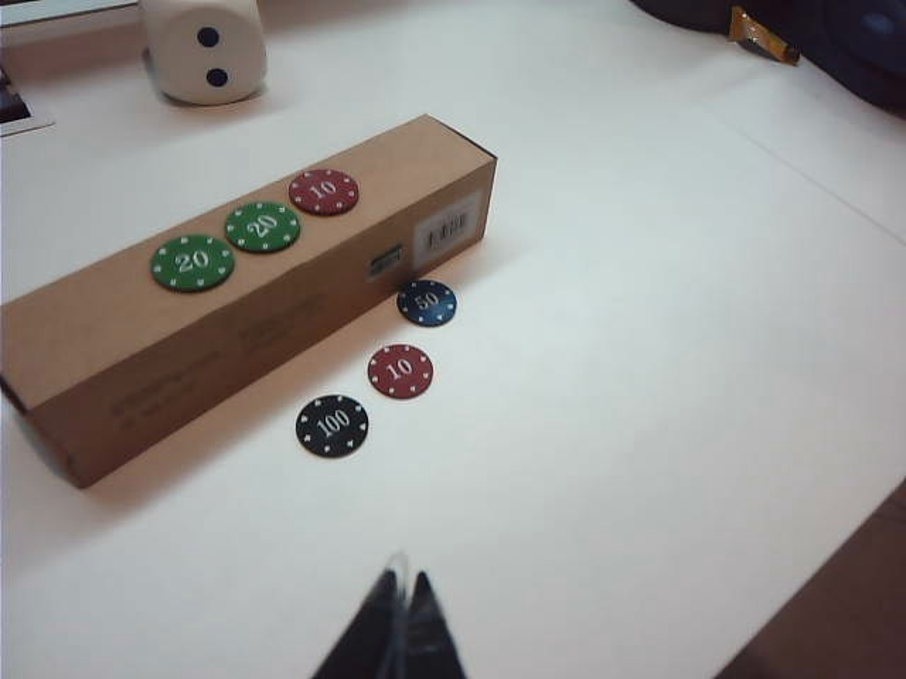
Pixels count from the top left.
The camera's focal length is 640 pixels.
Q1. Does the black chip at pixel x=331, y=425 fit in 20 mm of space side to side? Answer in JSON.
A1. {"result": false}

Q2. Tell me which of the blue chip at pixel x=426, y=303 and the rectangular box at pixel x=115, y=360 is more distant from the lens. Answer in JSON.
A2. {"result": "blue chip"}

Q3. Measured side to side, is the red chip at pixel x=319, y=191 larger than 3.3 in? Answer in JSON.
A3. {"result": false}

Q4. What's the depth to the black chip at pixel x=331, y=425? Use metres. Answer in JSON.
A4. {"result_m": 0.348}

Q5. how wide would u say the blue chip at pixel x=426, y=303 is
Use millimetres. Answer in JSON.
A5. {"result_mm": 38}

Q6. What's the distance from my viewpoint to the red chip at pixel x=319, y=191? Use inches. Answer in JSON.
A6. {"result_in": 14.3}

